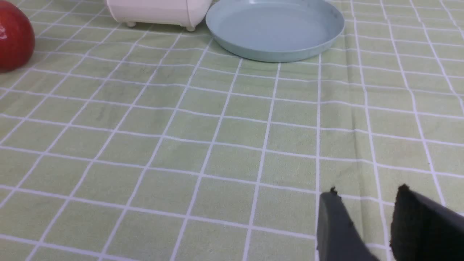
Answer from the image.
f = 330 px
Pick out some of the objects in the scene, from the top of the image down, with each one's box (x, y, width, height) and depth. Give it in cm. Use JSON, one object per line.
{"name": "light blue plate", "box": [206, 0, 139, 62], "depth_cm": 46.4}
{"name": "red apple", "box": [0, 0, 35, 72], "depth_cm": 36.8}

